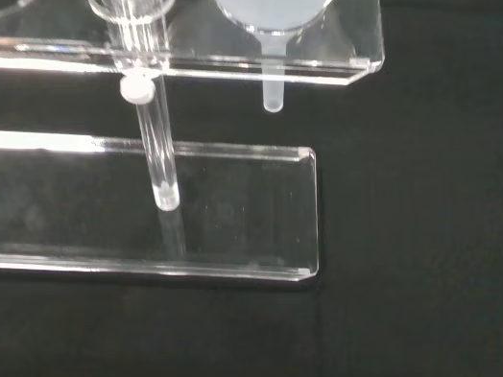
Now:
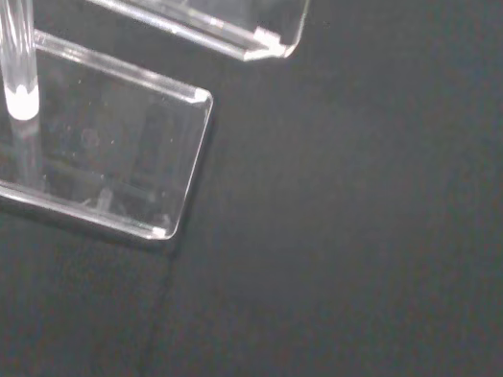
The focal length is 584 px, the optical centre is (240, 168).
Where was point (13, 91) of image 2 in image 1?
[161, 185]
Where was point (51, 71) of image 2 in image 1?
[180, 167]
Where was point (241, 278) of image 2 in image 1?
[388, 297]
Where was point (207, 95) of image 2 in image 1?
[309, 150]
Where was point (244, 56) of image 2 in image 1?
[345, 81]
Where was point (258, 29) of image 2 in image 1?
[351, 59]
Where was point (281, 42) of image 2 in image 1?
[372, 61]
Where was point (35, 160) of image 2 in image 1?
[187, 240]
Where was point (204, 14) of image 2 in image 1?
[307, 60]
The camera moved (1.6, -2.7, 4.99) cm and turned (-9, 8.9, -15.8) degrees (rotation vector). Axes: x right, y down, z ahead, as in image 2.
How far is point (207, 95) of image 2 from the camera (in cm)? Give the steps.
Same point in image 1: (309, 150)
Lens distortion: small
Corrected for the turn = (309, 150) rotated by (9, -8.9, 15.8) degrees = (234, 66)
Shift in y = 66 - 95 = -29 px
Pixels from centre = 66 - 168 = -102 px
Depth = (focal length * move down - pixels from centre * move ahead) / shift = (584 * (-2.7) - (-102) * 4.99) / (-29) = (-1576.8 - (-508.98)) / (-29) = -1067.82 / (-29) = 36.8 cm
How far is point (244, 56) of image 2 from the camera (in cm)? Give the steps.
Same point in image 1: (345, 81)
Lens distortion: small
Corrected for the turn = (345, 81) rotated by (9, -8.9, 15.8) degrees = (289, 8)
Shift in y = 8 - 56 = -48 px
Pixels from centre = 8 - 168 = -160 px
Depth = (focal length * move down - pixels from centre * move ahead) / shift = (584 * (-2.7) - (-160) * 4.99) / (-48) = (-1576.8 - (-798.4)) / (-48) = -778.4 / (-48) = 16.2 cm
